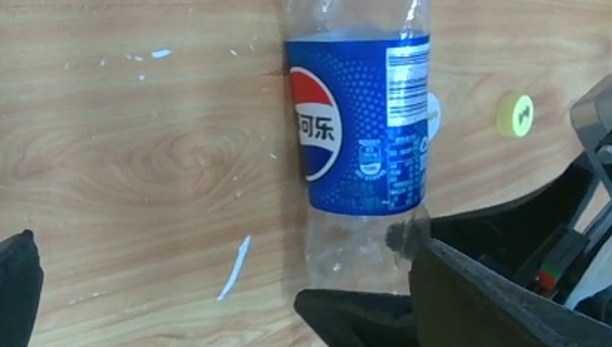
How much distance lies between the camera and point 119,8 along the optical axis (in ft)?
0.787

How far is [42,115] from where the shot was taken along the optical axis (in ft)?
0.730

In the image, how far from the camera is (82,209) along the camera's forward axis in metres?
0.240

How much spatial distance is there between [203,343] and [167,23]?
0.475 ft

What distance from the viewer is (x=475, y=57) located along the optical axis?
0.429 m

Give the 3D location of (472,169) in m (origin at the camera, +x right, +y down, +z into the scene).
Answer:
(0.110, -0.003, 0.446)

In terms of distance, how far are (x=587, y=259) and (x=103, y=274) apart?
17.9 cm

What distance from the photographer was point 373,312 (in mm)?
270

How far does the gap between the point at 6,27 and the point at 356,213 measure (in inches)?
6.61

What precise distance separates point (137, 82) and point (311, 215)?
11.3cm

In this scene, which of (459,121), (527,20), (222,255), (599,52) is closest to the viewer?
(222,255)

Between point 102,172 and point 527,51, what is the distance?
344 mm

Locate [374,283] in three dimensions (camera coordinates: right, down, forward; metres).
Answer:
(0.031, 0.052, 0.311)

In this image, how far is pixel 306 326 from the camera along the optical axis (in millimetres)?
345

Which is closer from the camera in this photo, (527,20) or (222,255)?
(222,255)

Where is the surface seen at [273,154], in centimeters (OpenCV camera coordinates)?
(-1.7, -0.9, 31.0)

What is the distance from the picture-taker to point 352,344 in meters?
0.292

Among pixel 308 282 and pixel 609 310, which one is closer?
pixel 609 310

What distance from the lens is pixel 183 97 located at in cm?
26.7

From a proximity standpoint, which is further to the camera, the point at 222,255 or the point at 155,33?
the point at 222,255

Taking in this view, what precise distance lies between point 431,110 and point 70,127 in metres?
0.220

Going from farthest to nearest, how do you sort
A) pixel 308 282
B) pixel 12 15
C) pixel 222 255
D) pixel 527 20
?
pixel 527 20 → pixel 308 282 → pixel 222 255 → pixel 12 15

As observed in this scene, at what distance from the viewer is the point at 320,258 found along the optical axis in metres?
0.322
